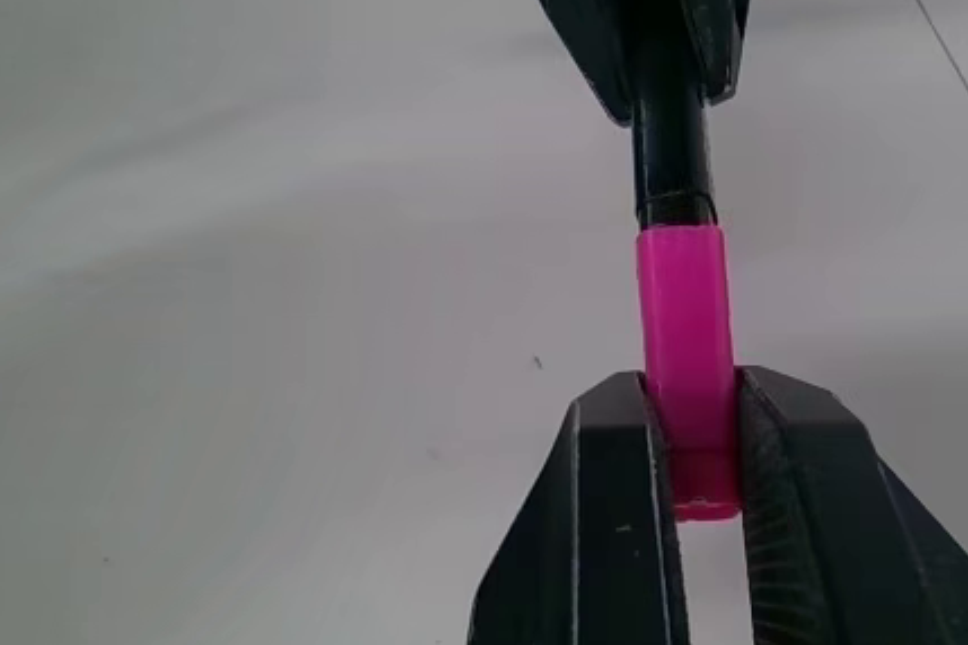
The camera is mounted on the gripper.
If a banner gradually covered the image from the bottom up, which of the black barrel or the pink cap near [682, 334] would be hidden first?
the pink cap
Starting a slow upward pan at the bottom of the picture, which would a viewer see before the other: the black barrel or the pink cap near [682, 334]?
the pink cap
